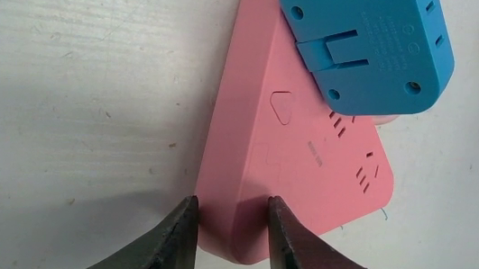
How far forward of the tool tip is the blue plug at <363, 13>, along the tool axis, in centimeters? 3.4 centimeters
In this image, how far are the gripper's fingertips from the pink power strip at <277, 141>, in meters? 0.031 meters
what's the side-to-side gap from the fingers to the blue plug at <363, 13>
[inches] Right: 1.8 inches
